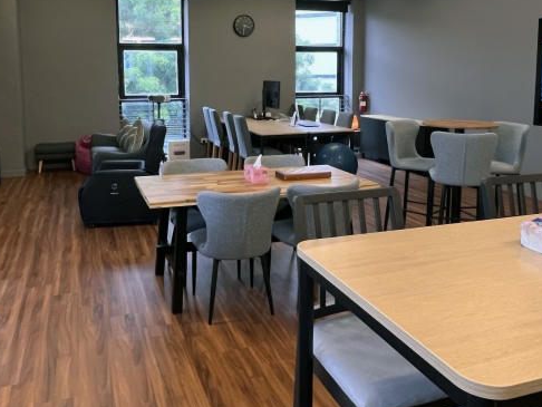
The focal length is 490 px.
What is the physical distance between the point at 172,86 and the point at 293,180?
527 centimetres

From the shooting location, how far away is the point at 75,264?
12.7ft

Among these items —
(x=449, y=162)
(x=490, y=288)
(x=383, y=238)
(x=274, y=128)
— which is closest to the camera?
(x=490, y=288)

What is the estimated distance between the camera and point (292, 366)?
2639 mm

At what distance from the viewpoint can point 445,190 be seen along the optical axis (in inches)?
171

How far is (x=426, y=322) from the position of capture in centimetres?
112

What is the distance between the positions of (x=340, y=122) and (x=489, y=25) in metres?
2.27

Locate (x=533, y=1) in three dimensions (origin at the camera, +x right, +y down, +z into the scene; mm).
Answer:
(3057, -2367, 5509)

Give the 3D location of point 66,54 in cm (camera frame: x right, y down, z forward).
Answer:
(-315, -231, 715)

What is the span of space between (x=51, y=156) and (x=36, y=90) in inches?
40.7

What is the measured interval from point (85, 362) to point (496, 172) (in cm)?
362

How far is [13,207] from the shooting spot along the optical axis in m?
5.42

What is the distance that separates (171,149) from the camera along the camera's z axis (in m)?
6.35

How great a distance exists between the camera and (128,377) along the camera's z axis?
2.51 metres

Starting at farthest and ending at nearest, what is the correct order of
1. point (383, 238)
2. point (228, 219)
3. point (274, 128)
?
point (274, 128), point (228, 219), point (383, 238)

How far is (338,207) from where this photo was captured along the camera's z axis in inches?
77.7

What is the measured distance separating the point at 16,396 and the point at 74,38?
20.2 feet

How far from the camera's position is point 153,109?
26.1 feet

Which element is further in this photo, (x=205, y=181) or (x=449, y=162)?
(x=449, y=162)

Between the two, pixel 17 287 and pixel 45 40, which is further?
pixel 45 40

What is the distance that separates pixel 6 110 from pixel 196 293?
509 cm

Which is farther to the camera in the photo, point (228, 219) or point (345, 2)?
point (345, 2)

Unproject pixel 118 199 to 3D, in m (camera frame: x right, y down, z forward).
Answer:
(-1.46, -0.07, 4.69)
